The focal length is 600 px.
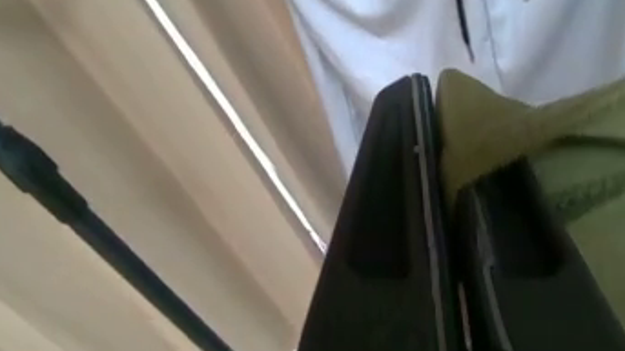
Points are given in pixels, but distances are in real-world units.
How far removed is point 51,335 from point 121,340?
10.8cm

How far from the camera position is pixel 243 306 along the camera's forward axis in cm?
109.2

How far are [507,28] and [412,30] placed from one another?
0.355 ft

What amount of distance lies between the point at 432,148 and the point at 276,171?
82.8 cm

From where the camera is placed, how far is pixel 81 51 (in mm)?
765

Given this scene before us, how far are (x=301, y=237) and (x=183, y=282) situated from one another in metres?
0.201

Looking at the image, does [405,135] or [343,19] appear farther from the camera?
[343,19]

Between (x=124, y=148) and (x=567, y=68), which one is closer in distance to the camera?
(x=567, y=68)

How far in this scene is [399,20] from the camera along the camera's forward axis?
1.871 feet

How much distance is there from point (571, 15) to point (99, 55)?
57.0 centimetres

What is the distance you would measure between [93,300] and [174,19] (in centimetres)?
48.6

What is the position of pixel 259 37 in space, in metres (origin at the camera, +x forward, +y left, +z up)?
(0.810, 0.072, 0.188)

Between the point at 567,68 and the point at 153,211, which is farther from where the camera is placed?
the point at 153,211

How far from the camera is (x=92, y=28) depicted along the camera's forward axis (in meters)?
0.742

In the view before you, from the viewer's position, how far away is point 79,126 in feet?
2.637

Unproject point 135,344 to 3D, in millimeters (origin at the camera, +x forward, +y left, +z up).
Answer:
(1067, 293, -282)

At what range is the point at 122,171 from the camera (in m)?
0.864

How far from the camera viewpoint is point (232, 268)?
104.1 cm

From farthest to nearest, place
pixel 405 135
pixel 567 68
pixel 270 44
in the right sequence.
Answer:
1. pixel 270 44
2. pixel 567 68
3. pixel 405 135

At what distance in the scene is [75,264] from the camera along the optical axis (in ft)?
3.060

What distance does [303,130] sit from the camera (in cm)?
91.1

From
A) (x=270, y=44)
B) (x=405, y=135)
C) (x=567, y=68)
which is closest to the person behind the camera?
(x=405, y=135)

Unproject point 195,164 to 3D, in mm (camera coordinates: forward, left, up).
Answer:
(896, 168, 18)
